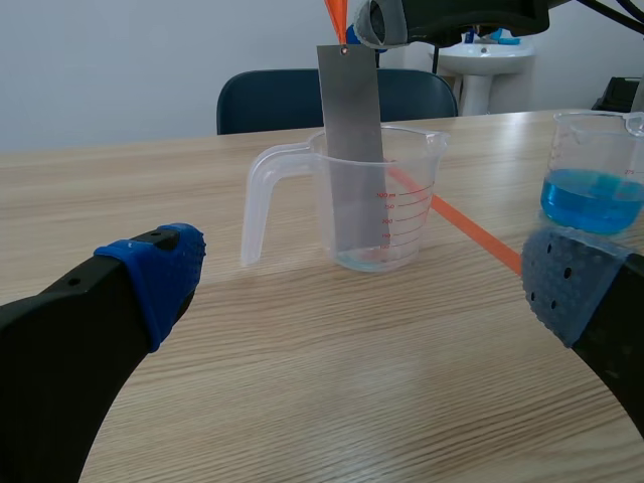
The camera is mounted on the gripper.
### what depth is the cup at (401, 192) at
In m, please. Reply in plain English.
The distance from the camera to the cup at (401, 192) is 0.240 m.

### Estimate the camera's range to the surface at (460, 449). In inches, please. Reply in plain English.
In this image, the depth of the surface at (460, 449) is roughly 6.6 in.

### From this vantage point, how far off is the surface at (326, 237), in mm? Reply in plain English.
Along the camera's viewing axis, the surface at (326, 237) is 286 mm out.

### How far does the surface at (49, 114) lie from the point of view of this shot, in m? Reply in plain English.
The estimated depth of the surface at (49, 114) from the camera is 1.008 m.

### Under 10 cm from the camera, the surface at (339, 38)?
no

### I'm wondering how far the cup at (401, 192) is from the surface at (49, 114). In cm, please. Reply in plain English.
A string stretched from the surface at (49, 114) to the cup at (401, 192) would measure 112.2 cm.

